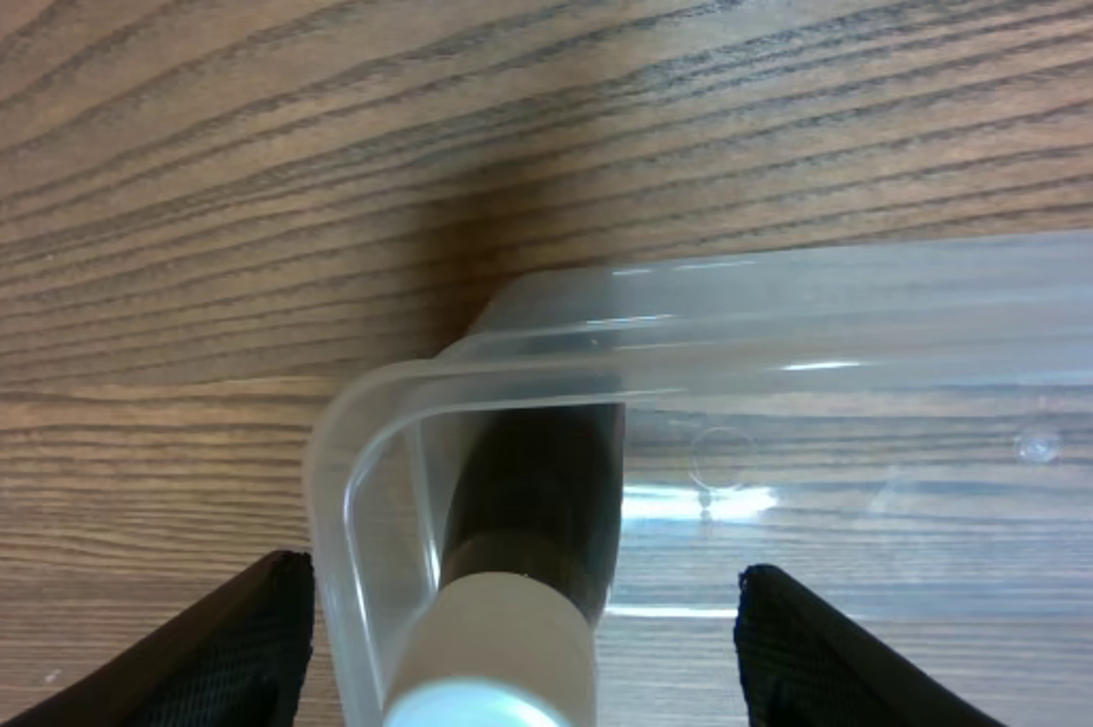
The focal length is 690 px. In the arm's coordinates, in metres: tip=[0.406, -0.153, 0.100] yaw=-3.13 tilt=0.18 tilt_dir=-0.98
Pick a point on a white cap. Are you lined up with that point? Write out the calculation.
White cap: pixel (498, 664)
Where the gripper would land: (524, 539)
Offset right in the picture ≈ -0.002 m
Offset up in the picture ≈ -0.005 m
Picture right, in the arm's axes = (cos(yaw), sin(yaw)) = (cos(-3.13), sin(-3.13)) = (-1.000, -0.012)
Picture up, in the arm's axes = (-sin(yaw), cos(yaw)) = (0.012, -1.000)
Move = offset right × picture right + offset up × picture up = -0.002 × (-1.000, -0.012) + (-0.005) × (0.012, -1.000) = (0.002, 0.005) m
New position = tip + move = (0.406, -0.153) + (0.002, 0.005) = (0.408, -0.148) m
Length of the move = √(0.002² + 0.005²) = 0.005 m
Lined up (within 0.02 m)? 0.005 < 0.02, so yes
